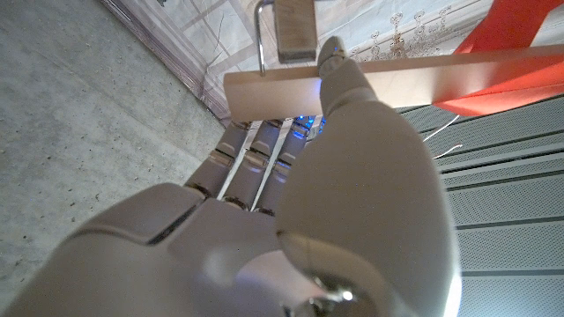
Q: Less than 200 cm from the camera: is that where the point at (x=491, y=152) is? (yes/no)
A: Yes
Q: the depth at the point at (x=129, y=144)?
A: 53.2 cm
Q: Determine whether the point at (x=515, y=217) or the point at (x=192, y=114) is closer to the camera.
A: The point at (x=192, y=114)
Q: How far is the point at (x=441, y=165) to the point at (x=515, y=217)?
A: 36.7 cm
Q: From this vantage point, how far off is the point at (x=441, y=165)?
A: 116.2 cm
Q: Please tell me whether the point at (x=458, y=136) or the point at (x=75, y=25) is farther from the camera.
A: The point at (x=458, y=136)
